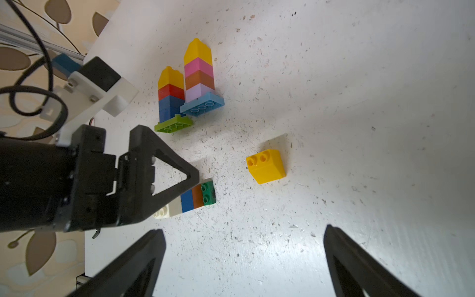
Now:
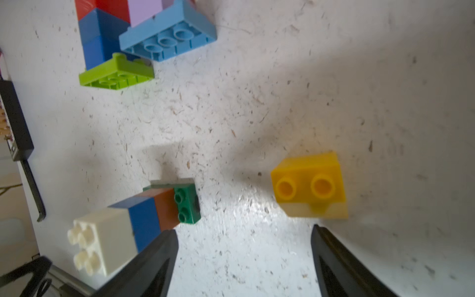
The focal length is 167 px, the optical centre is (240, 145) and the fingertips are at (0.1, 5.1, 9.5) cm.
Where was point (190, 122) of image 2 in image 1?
[211, 145]
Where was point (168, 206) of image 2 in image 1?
[198, 193]
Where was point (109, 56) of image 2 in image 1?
[173, 115]
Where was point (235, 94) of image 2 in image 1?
[233, 129]
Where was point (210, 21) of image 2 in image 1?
[221, 97]
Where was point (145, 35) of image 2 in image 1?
[192, 106]
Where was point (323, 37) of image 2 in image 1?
[268, 102]
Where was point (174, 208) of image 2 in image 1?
[201, 195]
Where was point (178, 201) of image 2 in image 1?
[203, 190]
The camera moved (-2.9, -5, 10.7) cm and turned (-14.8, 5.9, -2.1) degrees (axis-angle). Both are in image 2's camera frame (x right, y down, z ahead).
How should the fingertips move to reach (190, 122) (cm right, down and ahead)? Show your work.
Match in image 1: (211, 145)
Lens distortion: small
With the camera's turn undone = (211, 145) rotated by (14.8, -5.9, 2.1) degrees = (192, 99)
Shift in y = 99 - 122 = -23 px
Pixels from centre = 99 - 145 = -46 px
Depth = (focal length * move down - pixels from centre * move ahead) / shift = (167 * (-5) - (-46) * 10.7) / (-23) = (-835 - (-492.2)) / (-23) = -342.8 / (-23) = 14.9 cm
Right of the camera ~ -4.5 cm
Down from the camera ~ -1.9 cm
Offset = (right, down, depth) - fingertips = (-4.5, -1.9, 14.9) - (0.1, 5.1, 9.5) = (-4.6, -7.0, 5.4) cm
Between the fingers? no
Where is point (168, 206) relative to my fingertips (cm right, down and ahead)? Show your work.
Match in image 1: (198, 193)
Lens distortion: small
With the camera's turn undone = (198, 193) rotated by (14.8, -5.9, 2.1) degrees = (180, 148)
Shift in y = 148 - 206 = -58 px
Pixels from centre = 148 - 145 = 3 px
Depth = (focal length * move down - pixels from centre * move ahead) / shift = (167 * (-5) - 3 * 10.7) / (-58) = (-835 - 32.1) / (-58) = -867.1 / (-58) = 15.0 cm
Right of the camera ~ -6.5 cm
Down from the camera ~ 5.1 cm
Offset = (right, down, depth) - fingertips = (-6.5, 5.1, 15.0) - (0.1, 5.1, 9.5) = (-6.6, 0.0, 5.5) cm
Between the fingers? no
